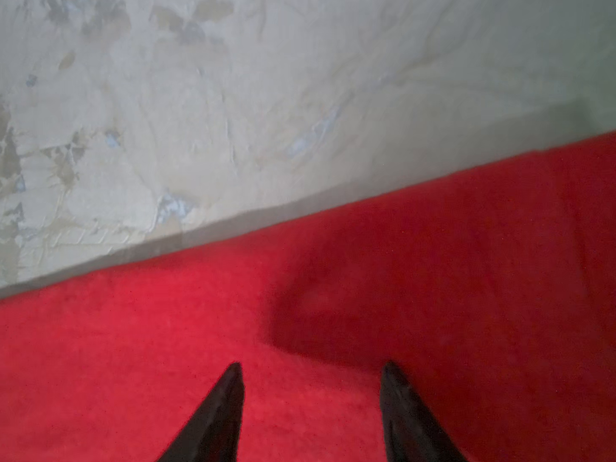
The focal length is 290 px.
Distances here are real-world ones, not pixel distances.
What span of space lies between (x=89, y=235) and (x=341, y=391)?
0.469 feet

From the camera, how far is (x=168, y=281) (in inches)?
4.93

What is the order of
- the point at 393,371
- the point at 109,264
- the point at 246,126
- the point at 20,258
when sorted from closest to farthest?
the point at 393,371 → the point at 246,126 → the point at 109,264 → the point at 20,258

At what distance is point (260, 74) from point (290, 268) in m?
0.072

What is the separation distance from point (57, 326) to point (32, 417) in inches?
1.88

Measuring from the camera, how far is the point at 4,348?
15.5 cm

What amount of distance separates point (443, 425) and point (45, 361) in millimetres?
187

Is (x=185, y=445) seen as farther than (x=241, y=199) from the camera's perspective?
No

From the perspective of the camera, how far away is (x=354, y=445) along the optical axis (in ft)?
0.342

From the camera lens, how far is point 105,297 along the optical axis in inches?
5.50

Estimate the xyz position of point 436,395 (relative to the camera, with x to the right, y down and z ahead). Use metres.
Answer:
(0.043, 0.051, 0.096)

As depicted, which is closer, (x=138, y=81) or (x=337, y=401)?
(x=337, y=401)

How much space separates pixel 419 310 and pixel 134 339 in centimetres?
12.7

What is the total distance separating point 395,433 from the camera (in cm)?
8.3

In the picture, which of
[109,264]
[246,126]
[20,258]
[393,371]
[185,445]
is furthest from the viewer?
[20,258]

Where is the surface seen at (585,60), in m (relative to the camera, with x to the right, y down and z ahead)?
(0.078, -0.045, 0.077)

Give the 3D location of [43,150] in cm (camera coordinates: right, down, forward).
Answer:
(-14.5, -4.2, 15.9)

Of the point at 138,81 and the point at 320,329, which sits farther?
the point at 138,81

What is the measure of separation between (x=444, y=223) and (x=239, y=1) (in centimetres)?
11.2

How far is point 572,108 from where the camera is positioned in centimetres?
7.9

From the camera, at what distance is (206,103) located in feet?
0.396

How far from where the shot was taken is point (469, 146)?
0.290 ft

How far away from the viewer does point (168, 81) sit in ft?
0.415
